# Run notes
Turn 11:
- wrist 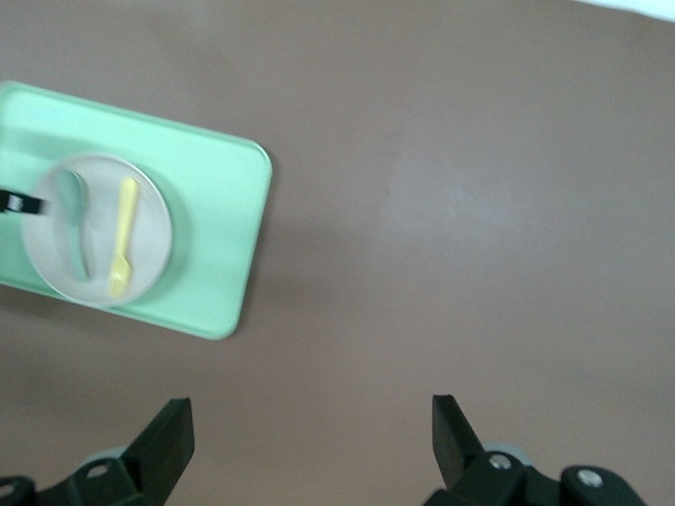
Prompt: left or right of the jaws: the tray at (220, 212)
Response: Left

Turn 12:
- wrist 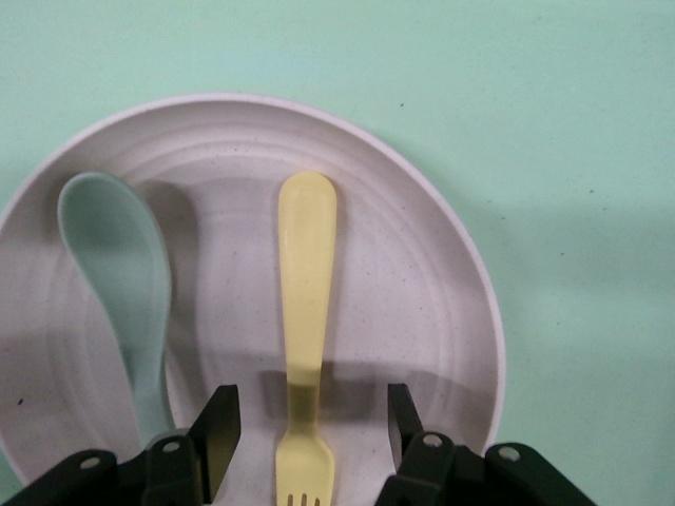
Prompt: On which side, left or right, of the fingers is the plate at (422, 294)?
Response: Right

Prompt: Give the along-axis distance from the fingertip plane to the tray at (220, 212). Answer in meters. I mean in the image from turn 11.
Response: Roughly 0.381 m

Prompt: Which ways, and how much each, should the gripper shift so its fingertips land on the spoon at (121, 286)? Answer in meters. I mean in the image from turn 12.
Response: Left: 0.072 m; up: 0.049 m; back: 0.004 m

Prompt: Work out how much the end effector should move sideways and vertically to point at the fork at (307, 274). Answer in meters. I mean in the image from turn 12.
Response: Left: 0.001 m; up: 0.053 m

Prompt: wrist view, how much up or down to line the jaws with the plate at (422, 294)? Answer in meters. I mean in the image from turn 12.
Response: Up: 0.044 m

